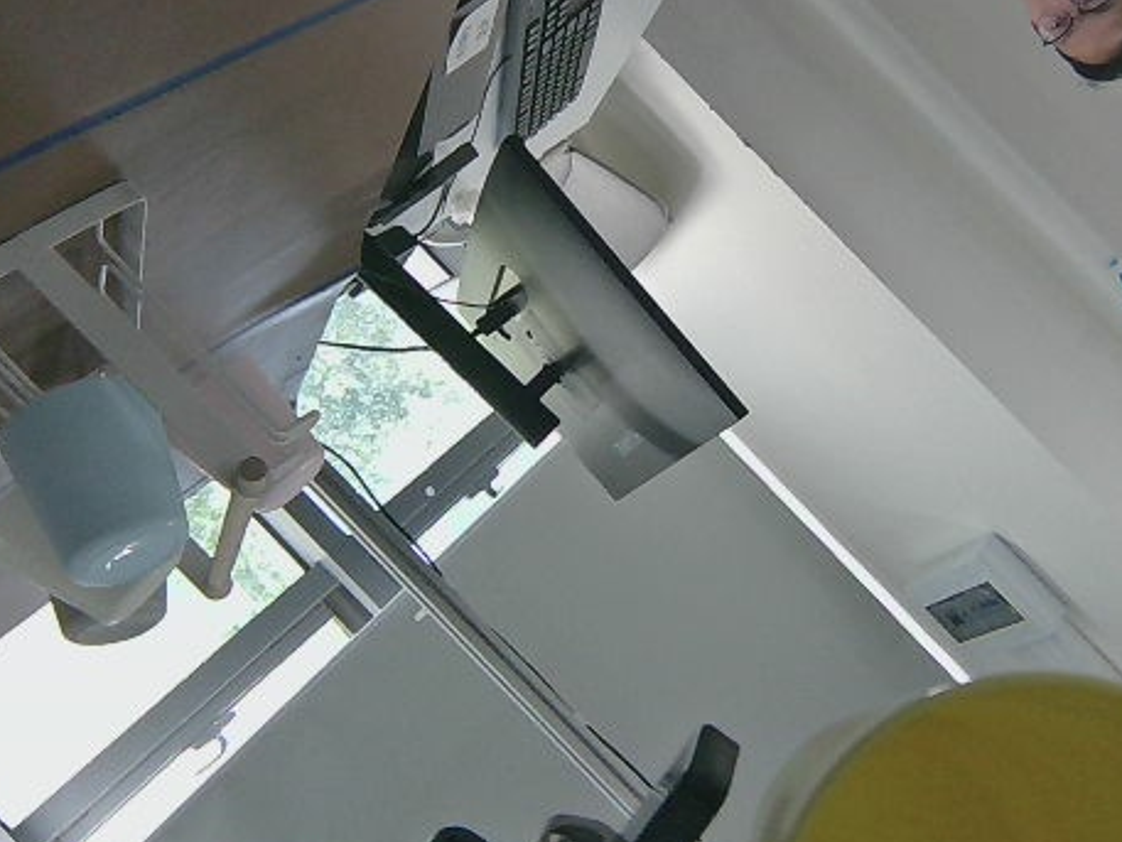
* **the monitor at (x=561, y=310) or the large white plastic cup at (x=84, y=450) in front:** the large white plastic cup
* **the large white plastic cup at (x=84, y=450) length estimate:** 10 cm
